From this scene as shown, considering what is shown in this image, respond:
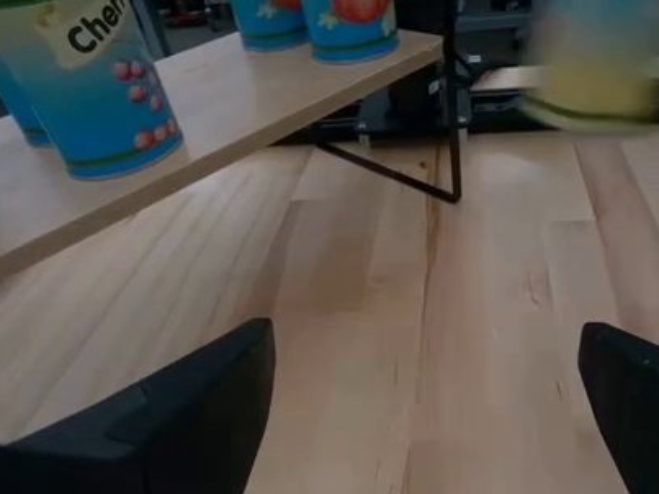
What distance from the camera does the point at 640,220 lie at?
1.336 feet

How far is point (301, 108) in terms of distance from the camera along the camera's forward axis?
334 mm

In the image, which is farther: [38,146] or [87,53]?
[38,146]

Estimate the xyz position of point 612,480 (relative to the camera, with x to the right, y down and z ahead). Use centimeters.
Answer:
(14.7, 12.1, 25.6)

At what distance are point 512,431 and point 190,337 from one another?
240mm

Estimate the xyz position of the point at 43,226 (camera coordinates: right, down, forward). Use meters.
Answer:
(-0.139, -0.010, 0.276)

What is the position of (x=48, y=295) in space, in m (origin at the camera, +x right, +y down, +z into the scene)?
(-0.241, 0.042, 0.486)

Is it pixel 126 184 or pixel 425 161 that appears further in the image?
pixel 425 161

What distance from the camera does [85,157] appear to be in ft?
0.974

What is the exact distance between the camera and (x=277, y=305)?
0.417m

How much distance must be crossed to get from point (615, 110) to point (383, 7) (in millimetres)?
176

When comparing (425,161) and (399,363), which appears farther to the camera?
(425,161)

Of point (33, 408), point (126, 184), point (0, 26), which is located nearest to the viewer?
point (0, 26)

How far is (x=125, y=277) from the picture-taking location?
484 millimetres

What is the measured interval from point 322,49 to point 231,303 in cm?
20.4

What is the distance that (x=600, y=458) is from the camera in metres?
0.265

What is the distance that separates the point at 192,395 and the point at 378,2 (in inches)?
13.88

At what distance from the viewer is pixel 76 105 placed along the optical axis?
28.1 centimetres

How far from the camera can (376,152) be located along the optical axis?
1.879 ft

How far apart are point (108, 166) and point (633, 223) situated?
1.253ft

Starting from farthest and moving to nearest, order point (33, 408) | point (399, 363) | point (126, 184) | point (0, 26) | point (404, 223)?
point (404, 223)
point (33, 408)
point (399, 363)
point (126, 184)
point (0, 26)

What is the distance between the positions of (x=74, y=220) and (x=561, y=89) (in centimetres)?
26.5

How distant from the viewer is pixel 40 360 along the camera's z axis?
42.0 centimetres
